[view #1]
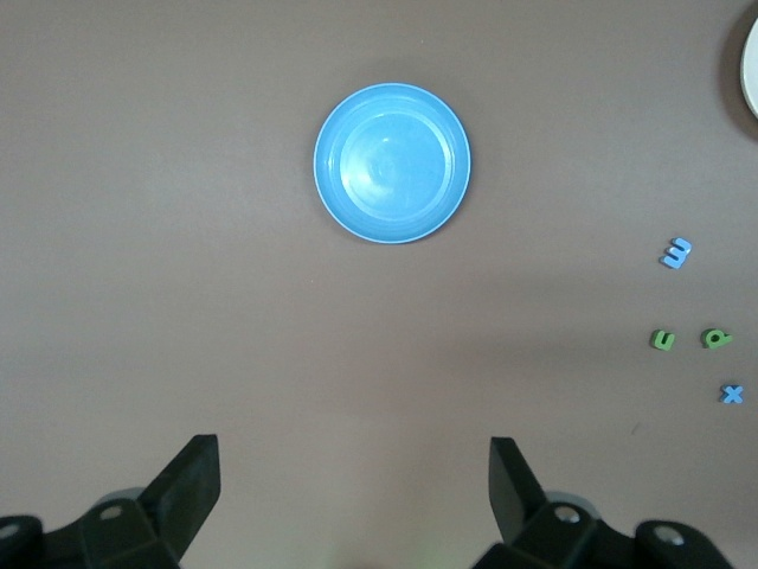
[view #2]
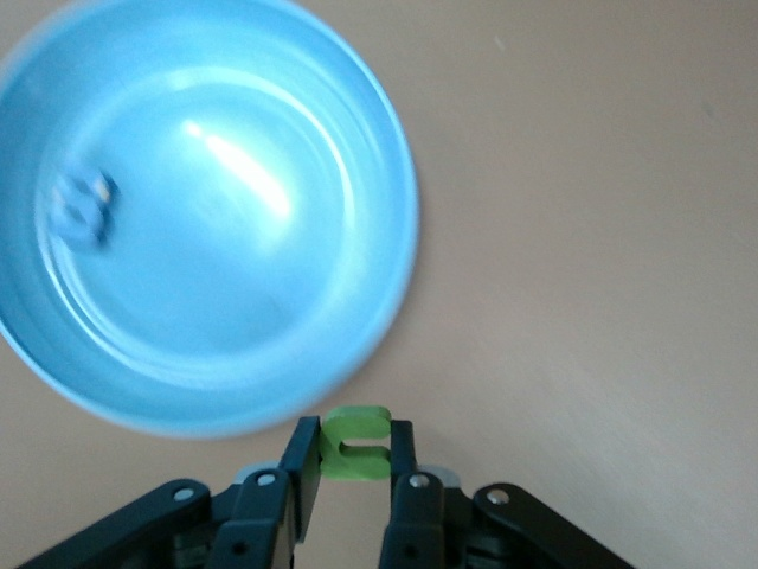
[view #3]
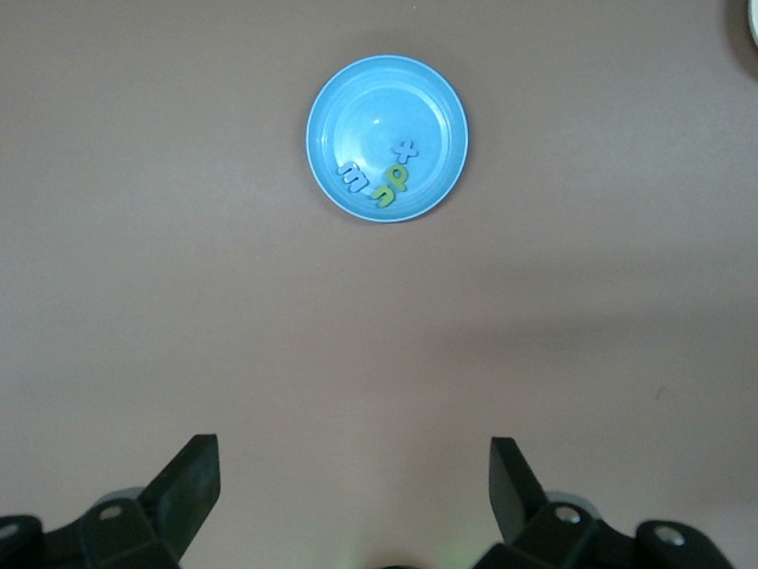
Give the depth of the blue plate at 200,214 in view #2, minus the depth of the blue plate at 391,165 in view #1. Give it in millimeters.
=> -381 mm
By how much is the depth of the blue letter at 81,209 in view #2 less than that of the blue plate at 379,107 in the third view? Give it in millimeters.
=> 364 mm
